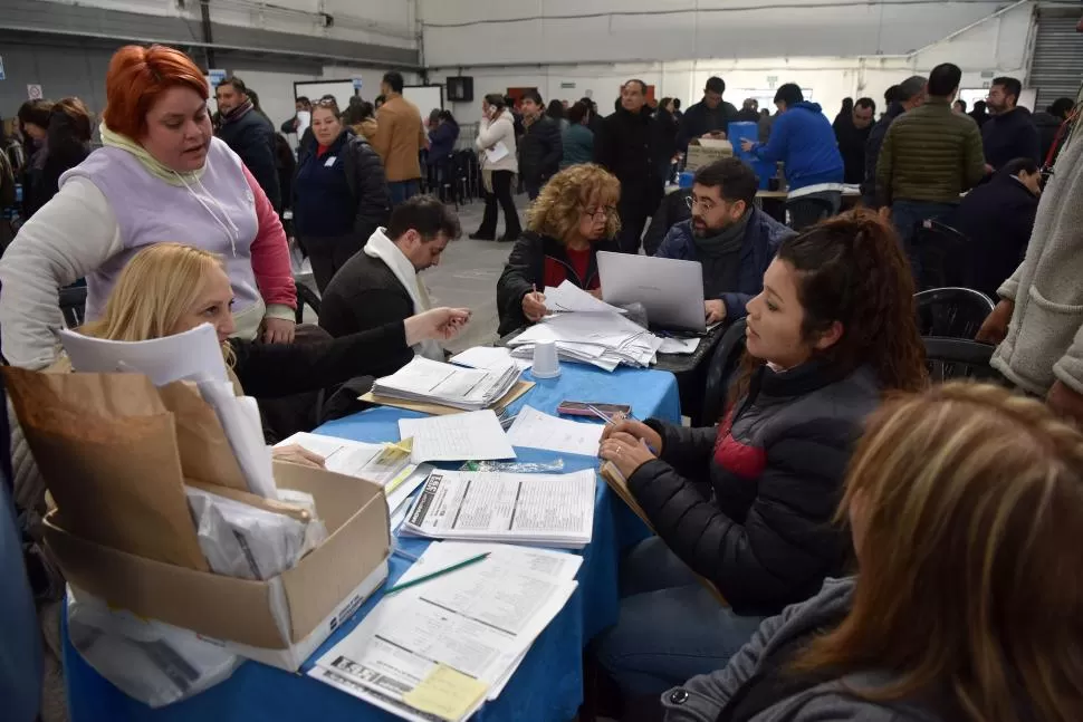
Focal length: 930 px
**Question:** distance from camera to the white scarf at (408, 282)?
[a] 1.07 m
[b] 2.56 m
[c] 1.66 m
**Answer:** b

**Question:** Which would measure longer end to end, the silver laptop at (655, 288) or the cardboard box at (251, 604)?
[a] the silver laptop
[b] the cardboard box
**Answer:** b

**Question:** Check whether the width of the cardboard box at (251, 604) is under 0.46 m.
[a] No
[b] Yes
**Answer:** b

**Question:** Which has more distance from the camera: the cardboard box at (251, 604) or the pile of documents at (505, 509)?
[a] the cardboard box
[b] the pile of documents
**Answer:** b

